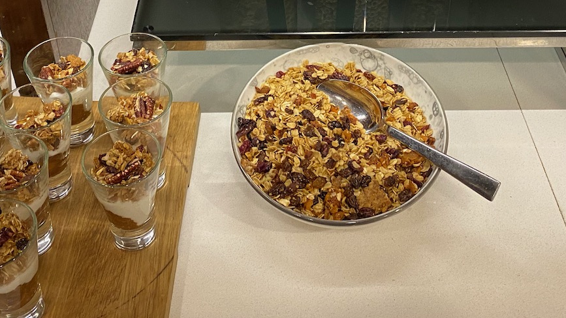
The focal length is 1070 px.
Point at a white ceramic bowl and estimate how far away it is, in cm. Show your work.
Pixel: (364, 64)
Endpoints: (235, 105), (444, 113)
Size in the image = sqrt((444 - 235)**2 + (113 - 105)**2) = 209 px
Real size ~ 21.7 cm
Distance from the camera = focal length * real size / size in the image = 1070 * 21.7 / 209 = 111.1 cm
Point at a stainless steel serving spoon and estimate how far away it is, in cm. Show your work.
Pixel: (376, 121)
Endpoints: (321, 82), (495, 193)
Size in the image = sqrt((495 - 321)**2 + (193 - 82)**2) = 206 px
Real size ~ 20.5 cm
Distance from the camera = focal length * real size / size in the image = 1070 * 20.5 / 206 = 106.5 cm
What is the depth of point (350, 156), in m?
1.033
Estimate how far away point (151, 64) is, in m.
1.037
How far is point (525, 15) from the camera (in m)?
1.158
